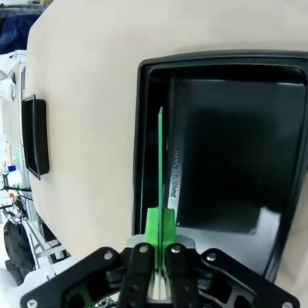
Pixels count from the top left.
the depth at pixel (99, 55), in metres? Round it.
0.28 metres.
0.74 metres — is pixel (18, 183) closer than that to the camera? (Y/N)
N.
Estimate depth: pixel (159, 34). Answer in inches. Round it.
8 inches.
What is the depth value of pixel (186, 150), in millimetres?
194 millimetres.
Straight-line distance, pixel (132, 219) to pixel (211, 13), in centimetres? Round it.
19 centimetres.
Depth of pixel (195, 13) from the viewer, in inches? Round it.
7 inches.
